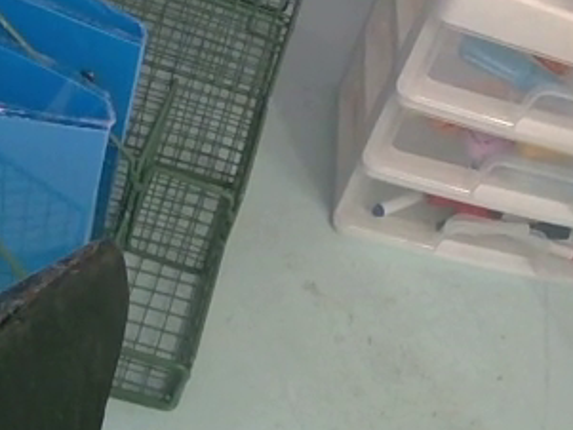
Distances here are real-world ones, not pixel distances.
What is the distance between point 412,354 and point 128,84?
10.06 inches

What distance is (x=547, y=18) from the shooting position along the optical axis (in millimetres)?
434

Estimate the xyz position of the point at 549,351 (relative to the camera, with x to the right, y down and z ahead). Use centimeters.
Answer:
(18.8, 9.7, 57.5)

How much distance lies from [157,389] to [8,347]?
388 millimetres

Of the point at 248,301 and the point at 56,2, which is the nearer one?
the point at 56,2

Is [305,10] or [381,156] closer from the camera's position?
[381,156]

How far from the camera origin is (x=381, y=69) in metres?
0.55

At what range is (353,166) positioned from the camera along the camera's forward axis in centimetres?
56.7

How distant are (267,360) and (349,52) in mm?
327

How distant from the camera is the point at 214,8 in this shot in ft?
2.34

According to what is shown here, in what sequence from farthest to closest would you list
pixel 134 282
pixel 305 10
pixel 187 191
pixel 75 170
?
pixel 305 10, pixel 187 191, pixel 134 282, pixel 75 170

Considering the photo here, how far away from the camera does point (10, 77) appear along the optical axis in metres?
0.40

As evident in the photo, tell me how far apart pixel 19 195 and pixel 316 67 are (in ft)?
1.17

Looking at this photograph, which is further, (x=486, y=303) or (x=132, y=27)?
(x=486, y=303)

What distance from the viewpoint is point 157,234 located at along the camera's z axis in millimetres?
551

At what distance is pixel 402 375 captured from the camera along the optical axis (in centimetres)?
53.1

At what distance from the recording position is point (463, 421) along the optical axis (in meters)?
0.52

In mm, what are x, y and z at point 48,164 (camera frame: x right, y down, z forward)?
(-109, -24, 389)

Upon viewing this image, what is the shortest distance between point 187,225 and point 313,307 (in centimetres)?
10.1

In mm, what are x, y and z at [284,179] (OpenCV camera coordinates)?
(0, -27, 614)

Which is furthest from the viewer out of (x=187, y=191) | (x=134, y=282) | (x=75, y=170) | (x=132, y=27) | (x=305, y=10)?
(x=305, y=10)

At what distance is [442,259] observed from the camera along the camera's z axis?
603 millimetres

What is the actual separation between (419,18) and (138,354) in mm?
248
